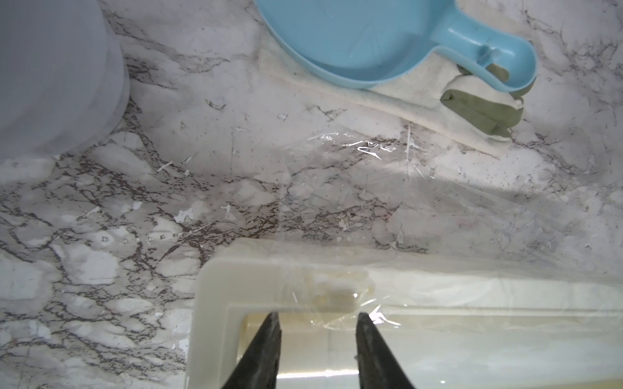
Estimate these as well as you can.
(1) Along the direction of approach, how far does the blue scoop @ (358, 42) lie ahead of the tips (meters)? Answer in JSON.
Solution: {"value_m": 0.145}
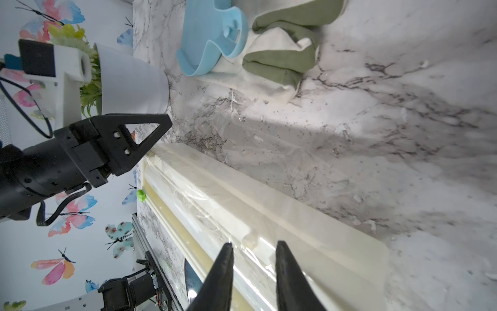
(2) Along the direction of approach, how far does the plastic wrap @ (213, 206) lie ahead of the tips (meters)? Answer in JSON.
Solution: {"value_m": 0.062}
